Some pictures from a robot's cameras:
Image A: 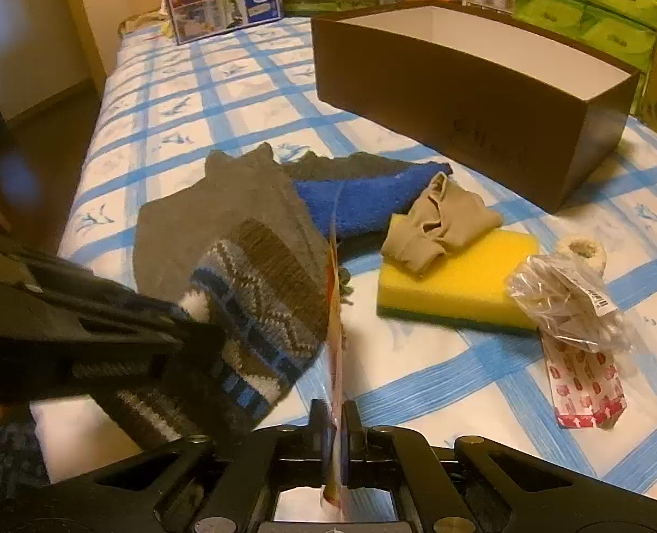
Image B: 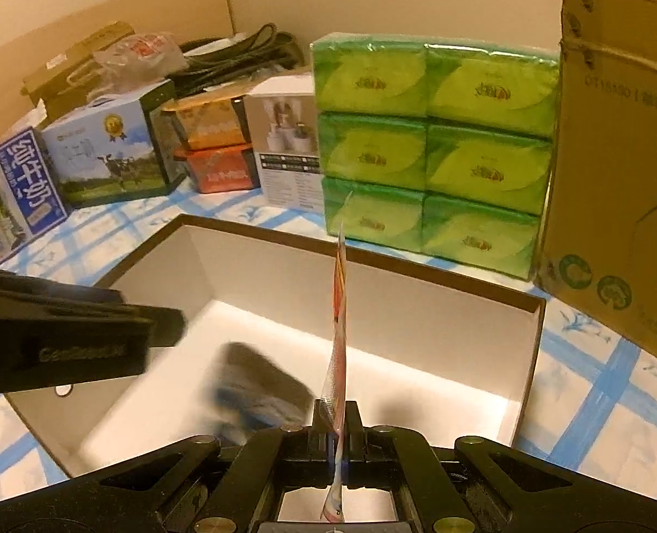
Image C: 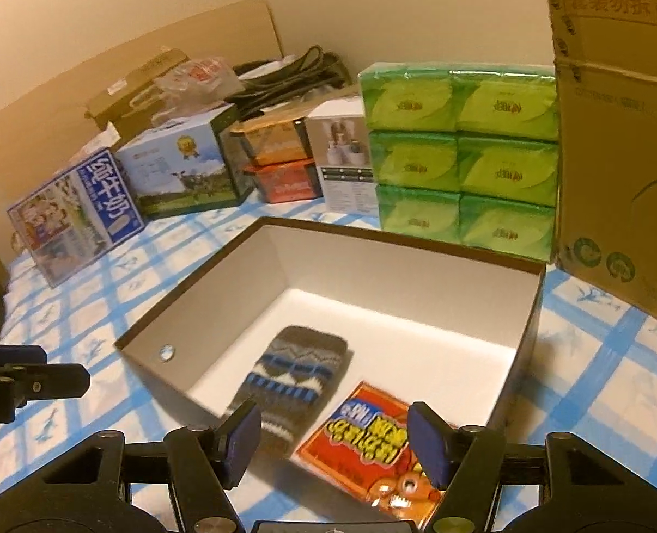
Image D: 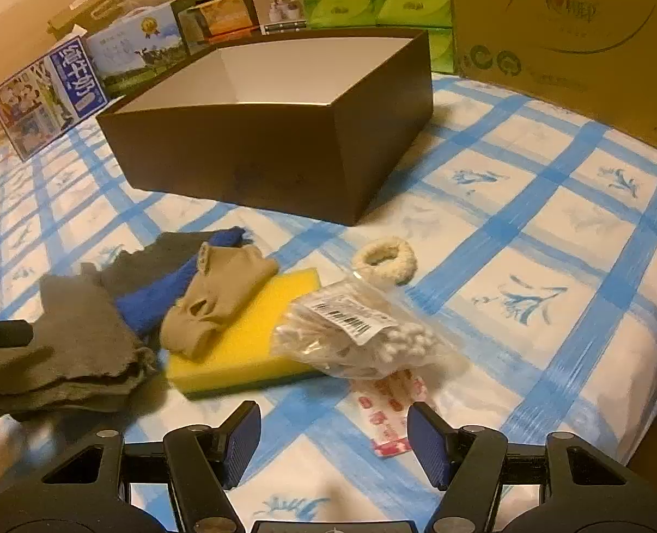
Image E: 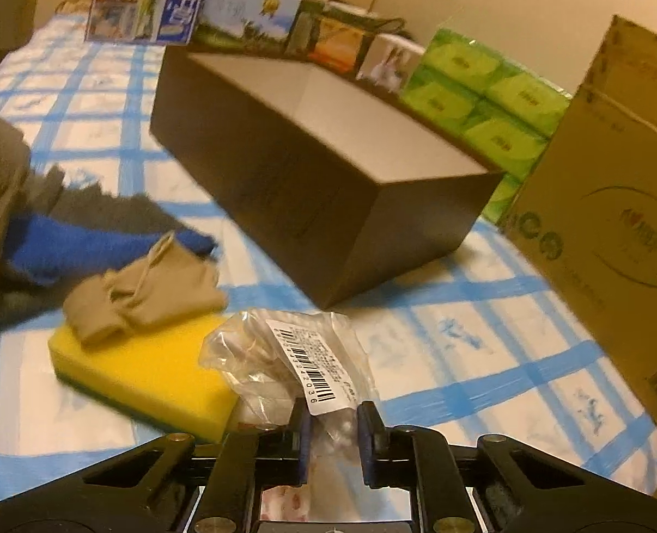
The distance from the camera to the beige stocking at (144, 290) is 0.21 m.
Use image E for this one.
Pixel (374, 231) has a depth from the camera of 0.28 m.
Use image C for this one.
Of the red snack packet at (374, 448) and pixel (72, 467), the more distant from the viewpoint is the red snack packet at (374, 448).
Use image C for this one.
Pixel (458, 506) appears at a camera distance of 0.06 m.
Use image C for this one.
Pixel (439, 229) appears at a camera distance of 0.56 m.
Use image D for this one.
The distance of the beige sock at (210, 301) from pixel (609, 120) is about 0.52 m.
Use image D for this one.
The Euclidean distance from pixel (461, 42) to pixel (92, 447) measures 0.66 m.
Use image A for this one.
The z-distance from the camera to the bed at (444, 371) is 0.24 m.
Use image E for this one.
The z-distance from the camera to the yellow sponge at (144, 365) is 0.19 m.
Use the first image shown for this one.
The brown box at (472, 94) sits 0.33 m from the camera.
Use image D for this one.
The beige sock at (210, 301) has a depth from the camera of 0.26 m.
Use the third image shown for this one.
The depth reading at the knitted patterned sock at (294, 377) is 0.40 m.
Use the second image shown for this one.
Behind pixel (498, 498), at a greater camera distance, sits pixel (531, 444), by 0.21 m.
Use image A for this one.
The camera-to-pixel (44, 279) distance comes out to 0.15 m.
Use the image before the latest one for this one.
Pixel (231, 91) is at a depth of 0.62 m.
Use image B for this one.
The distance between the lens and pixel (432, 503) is 0.06 m.
